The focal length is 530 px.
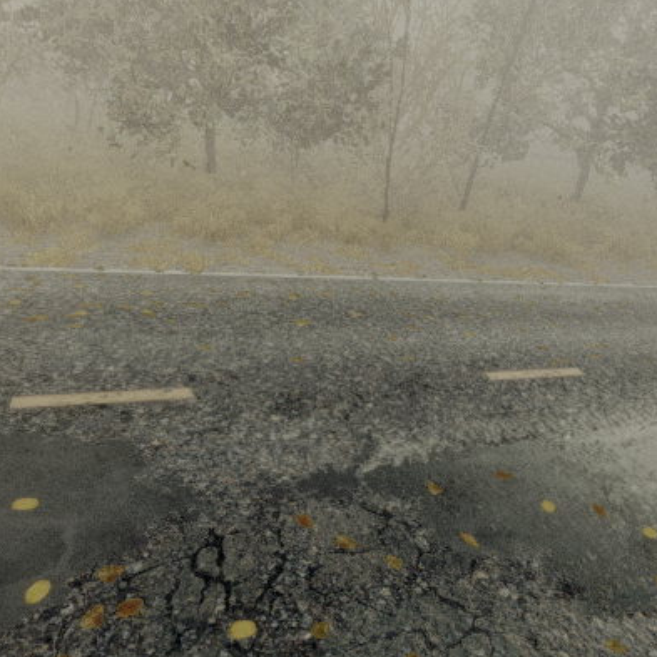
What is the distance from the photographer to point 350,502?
406cm

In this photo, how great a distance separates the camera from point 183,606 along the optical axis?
120 inches

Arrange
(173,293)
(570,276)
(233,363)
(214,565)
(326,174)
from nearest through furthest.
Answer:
(214,565)
(233,363)
(173,293)
(570,276)
(326,174)

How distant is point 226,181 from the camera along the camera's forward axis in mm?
15190

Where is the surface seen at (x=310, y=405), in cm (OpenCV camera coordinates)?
(-18, 76, 517)

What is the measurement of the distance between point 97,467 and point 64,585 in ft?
3.35

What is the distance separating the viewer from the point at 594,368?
7.16m

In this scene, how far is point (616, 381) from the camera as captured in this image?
689 cm

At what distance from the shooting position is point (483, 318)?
8297mm

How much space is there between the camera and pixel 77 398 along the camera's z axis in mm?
4621

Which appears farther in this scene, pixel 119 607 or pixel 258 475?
pixel 258 475

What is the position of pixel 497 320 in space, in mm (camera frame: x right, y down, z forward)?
(2590, -112, 8325)

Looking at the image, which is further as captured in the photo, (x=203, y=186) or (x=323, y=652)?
(x=203, y=186)

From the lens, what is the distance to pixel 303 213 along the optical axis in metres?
12.5

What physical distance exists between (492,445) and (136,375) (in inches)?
138

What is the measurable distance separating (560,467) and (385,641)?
268 centimetres

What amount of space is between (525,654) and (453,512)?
1137 mm

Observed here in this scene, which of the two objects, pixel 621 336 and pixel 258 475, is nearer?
pixel 258 475

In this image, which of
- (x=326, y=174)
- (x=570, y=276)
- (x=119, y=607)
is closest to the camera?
(x=119, y=607)

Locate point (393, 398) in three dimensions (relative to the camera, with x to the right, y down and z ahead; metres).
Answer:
(0.67, 0.74, 5.56)

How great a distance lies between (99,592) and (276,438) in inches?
74.9

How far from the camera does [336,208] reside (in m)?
13.2

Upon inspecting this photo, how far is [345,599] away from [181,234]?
28.1 ft
